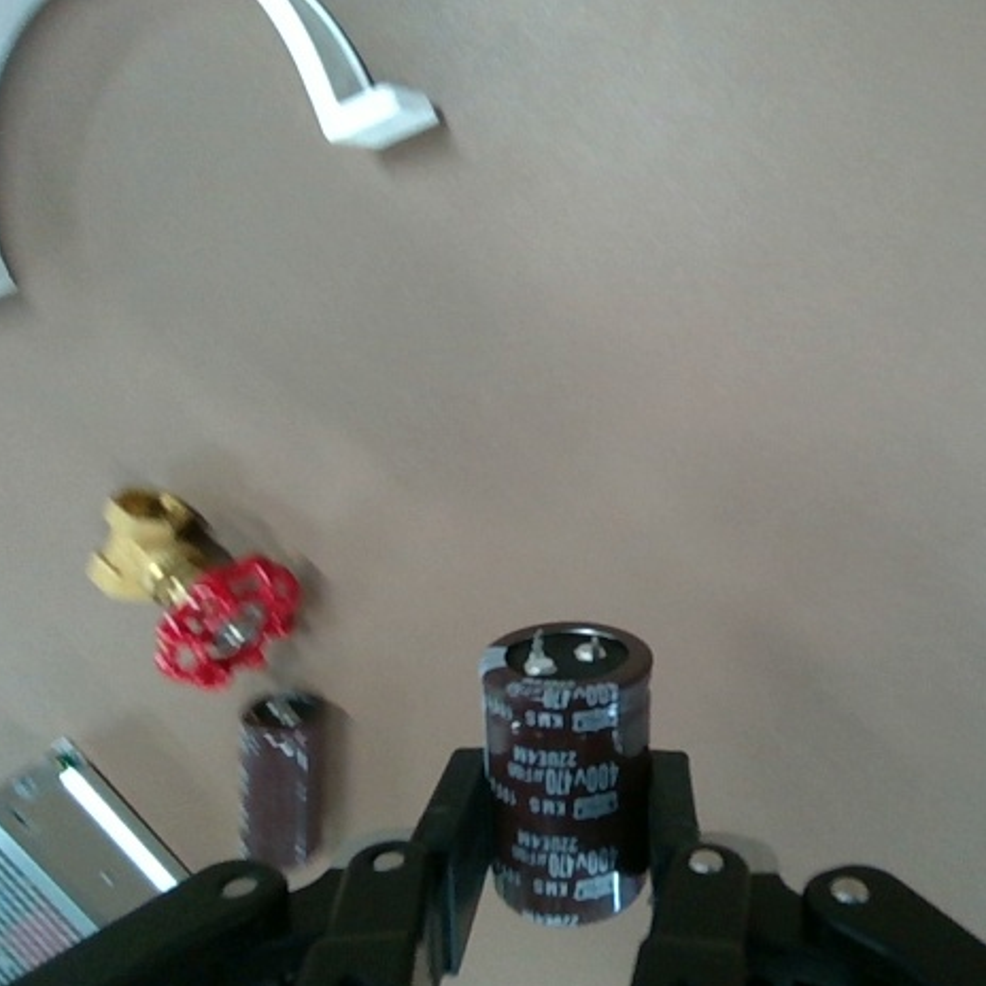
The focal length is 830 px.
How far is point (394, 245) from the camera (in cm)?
26.5
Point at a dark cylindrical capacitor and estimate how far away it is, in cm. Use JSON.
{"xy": [566, 685], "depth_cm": 13.2}
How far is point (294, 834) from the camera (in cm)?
30.8
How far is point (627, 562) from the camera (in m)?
0.277
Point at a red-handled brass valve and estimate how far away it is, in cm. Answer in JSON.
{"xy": [226, 606], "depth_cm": 26.5}
